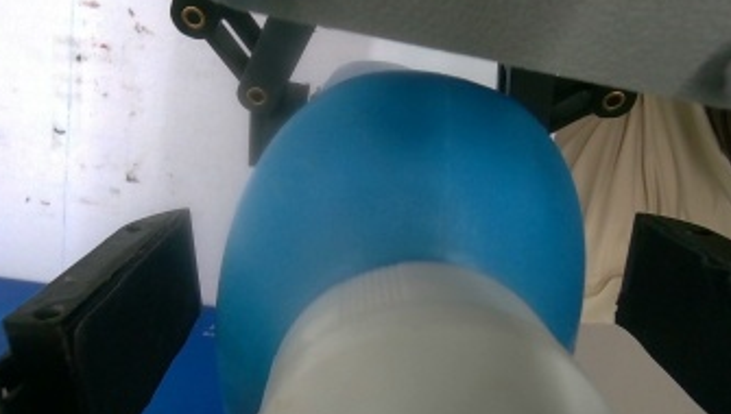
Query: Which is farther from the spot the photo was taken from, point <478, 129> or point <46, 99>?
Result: For point <478, 129> versus point <46, 99>, the deeper object is point <46, 99>.
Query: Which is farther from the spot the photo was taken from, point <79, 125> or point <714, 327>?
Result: For point <79, 125> versus point <714, 327>, the deeper object is point <79, 125>.
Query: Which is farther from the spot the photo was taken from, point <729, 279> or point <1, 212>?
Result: For point <729, 279> versus point <1, 212>, the deeper object is point <1, 212>.
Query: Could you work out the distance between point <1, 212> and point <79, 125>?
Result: Straight-line distance, point <1, 212> to point <79, 125>: 8.0cm.
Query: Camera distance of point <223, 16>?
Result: From the lens, point <223, 16> is about 8.8cm away.
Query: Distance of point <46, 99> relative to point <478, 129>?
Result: The straight-line distance between point <478, 129> and point <46, 99> is 29.3cm.
